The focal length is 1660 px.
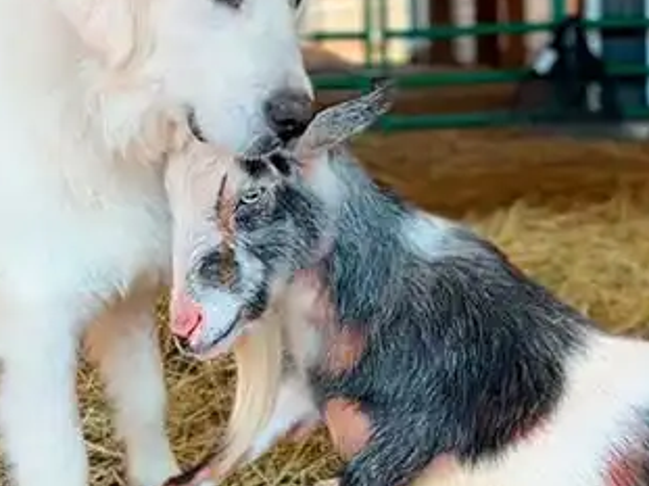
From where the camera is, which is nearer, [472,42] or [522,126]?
[522,126]

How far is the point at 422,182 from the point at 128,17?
170 inches

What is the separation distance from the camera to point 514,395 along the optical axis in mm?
2319

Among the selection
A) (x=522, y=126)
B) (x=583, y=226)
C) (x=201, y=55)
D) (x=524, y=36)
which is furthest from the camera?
(x=524, y=36)

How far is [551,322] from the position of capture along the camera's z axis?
2407 millimetres

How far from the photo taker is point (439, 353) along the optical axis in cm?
232

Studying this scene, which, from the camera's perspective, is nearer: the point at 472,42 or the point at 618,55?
the point at 618,55

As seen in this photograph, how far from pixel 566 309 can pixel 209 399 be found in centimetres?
108

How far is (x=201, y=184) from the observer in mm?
2282

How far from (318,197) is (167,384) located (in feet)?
4.06

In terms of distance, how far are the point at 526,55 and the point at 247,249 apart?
1112cm

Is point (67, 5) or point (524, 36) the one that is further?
point (524, 36)

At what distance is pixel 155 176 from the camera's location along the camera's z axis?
8.07ft

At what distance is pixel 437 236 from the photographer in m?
2.46

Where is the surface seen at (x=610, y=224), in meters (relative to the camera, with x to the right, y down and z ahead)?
(0.92, -0.06, 5.45)

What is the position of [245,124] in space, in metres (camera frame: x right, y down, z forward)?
(-0.11, -0.16, 2.25)

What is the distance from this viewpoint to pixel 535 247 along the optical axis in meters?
4.89

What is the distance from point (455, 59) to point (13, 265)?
43.3ft

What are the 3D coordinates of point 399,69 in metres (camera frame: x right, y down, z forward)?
(0.53, -1.23, 11.85)

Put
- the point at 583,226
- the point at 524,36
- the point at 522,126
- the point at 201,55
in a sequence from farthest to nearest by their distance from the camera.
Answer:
the point at 524,36, the point at 522,126, the point at 583,226, the point at 201,55

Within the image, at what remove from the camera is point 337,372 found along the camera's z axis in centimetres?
233

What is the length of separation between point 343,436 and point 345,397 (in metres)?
0.06

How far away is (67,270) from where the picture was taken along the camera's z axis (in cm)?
245
